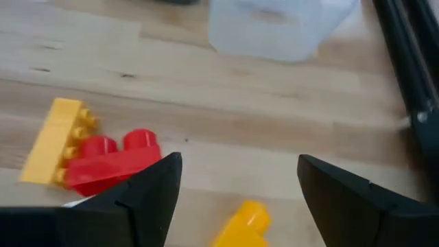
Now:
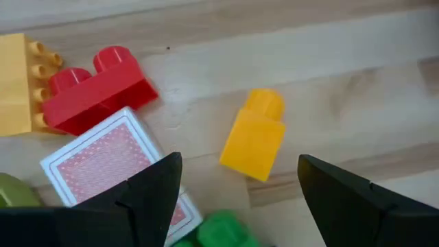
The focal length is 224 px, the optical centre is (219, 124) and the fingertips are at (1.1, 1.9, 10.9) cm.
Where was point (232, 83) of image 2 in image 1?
[230, 186]
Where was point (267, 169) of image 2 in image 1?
out of view
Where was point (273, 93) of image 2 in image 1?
[262, 208]
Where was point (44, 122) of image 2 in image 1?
[63, 178]
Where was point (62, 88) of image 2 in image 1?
[91, 154]
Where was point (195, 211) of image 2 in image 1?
out of view
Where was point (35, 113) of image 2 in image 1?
[59, 168]
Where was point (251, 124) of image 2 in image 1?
[238, 234]
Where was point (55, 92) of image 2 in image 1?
[83, 156]
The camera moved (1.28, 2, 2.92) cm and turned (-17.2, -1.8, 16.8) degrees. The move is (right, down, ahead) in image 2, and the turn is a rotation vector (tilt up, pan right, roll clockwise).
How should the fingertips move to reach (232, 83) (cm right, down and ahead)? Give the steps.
Match in image 1: (230, 186)
Lens distortion: small
Without the rotation = (230, 186) rotated by (17.2, 1.8, -16.8) degrees = (244, 112)
Shift in y = 112 − 83 = 29 px
Pixels from centre = 112 − 124 = -12 px
Depth = (focal length × move down − pixels from centre × move ahead) ÷ shift = (224 × 2 − (-12) × 2.92) ÷ 29 = (448 − (-35.04)) ÷ 29 = 483.04 ÷ 29 = 16.7 cm
Right of the camera = (x − centre x) × depth ÷ focal length = (232 − 219) × 16.7 ÷ 224 = 1.0 cm
Down from the camera = (y − centre y) × depth ÷ focal length = (83 − 124) × 16.7 ÷ 224 = -3.1 cm
Offset = (right, down, depth) − fingertips = (1.0, -3.1, 16.7) − (1.1, 1.9, 10.9) = (-0.1, -5.0, 5.8) cm
Would closing now pinch that exact spot? no
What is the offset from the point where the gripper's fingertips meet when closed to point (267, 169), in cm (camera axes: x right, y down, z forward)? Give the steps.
Match in image 1: out of view, so can't triangulate
Depth by eye ≈ 13.2 cm
Right of the camera = (x − centre x) × depth ÷ focal length = (267 − 219) × 13.2 ÷ 224 = 2.8 cm
Down from the camera = (y − centre y) × depth ÷ focal length = (169 − 124) × 13.2 ÷ 224 = 2.7 cm
Offset = (right, down, depth) − fingertips = (2.8, 2.7, 13.2) − (1.1, 1.9, 10.9) = (1.7, 0.8, 2.3) cm
Would closing now pinch that exact spot? no
